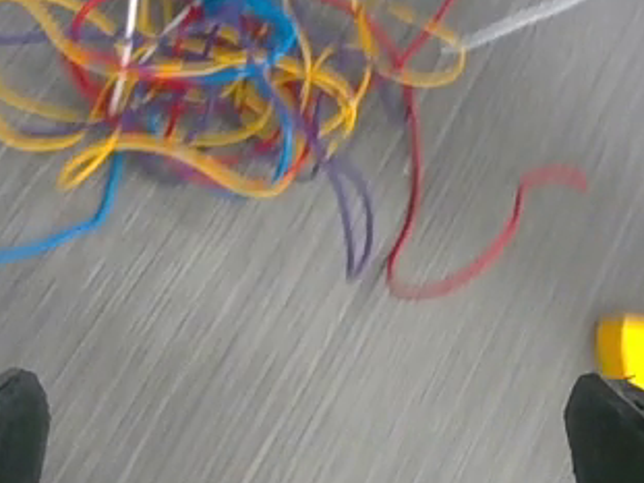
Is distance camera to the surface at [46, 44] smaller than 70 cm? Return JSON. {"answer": true}
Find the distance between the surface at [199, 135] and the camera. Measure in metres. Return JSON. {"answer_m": 0.299}
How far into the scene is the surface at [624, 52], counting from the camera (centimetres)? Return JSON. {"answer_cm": 37.0}
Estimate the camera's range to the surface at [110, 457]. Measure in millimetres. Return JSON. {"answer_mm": 273}
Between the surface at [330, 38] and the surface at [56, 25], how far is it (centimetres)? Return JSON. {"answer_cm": 9.4}
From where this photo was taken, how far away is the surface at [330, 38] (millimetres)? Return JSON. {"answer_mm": 322}
